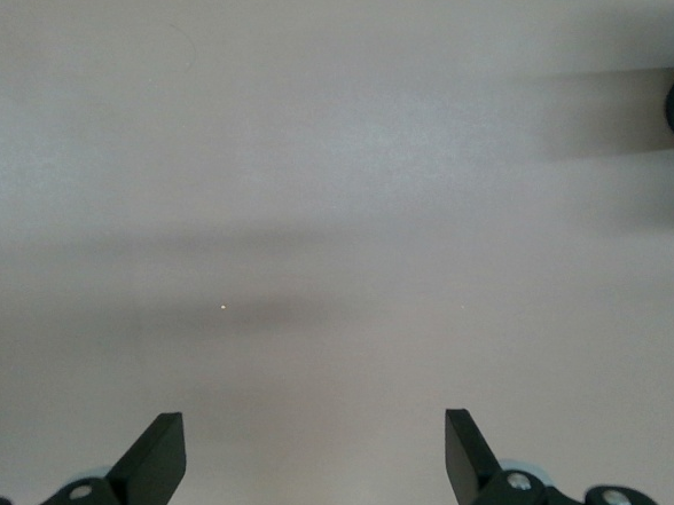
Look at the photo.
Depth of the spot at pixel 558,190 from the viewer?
54.5cm
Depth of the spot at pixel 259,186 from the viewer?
54.6cm
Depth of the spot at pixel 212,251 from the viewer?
55.7cm
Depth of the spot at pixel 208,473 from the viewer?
60.3cm
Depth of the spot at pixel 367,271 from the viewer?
56.1cm
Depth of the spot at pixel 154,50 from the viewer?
52.2cm
